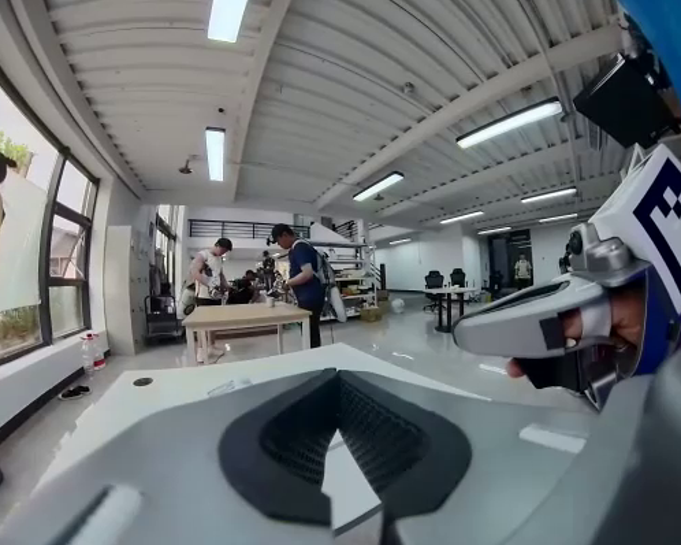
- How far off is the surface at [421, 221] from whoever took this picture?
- 554 cm
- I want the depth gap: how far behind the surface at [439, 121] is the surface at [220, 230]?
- 324 cm
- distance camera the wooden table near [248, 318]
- 149 cm
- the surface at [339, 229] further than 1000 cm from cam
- no
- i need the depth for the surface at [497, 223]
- 513 cm
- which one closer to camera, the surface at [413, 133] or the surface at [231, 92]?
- the surface at [231, 92]
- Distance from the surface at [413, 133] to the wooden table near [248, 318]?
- 277 cm
